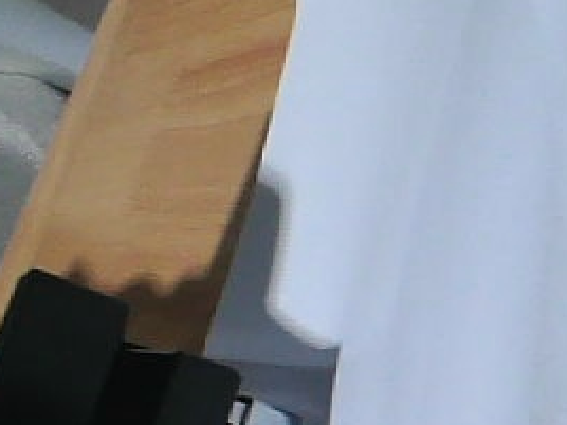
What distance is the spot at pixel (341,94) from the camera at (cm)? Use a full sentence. The distance from the camera to the spot at pixel (341,94) is 31.2cm.
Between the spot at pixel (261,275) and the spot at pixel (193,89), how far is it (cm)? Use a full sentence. The straight-line distance between the spot at pixel (193,89) and the spot at pixel (261,275) is 12.8cm.
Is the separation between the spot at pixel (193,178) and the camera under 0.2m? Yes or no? No
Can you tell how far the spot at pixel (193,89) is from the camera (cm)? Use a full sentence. The spot at pixel (193,89) appears at a camera distance of 39.5cm.
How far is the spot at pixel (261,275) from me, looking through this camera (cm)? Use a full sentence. The spot at pixel (261,275) sits 28.8cm from the camera.
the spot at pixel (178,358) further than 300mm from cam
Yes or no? No
